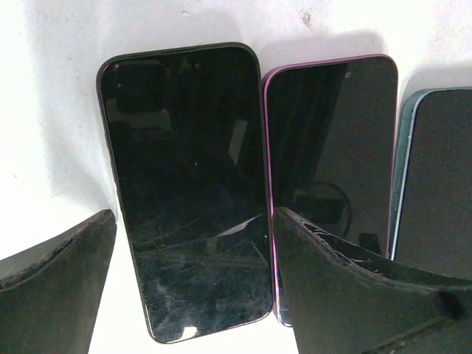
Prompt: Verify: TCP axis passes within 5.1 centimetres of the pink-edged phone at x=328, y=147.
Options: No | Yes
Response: No

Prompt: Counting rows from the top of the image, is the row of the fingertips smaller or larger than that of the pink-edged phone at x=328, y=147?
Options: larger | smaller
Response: larger

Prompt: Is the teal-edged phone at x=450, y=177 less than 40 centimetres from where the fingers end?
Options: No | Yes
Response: Yes

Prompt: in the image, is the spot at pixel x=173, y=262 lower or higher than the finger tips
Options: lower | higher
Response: lower

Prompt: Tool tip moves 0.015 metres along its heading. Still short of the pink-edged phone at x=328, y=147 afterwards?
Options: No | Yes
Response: Yes

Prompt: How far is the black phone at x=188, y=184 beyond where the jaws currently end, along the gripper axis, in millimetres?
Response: 12 millimetres

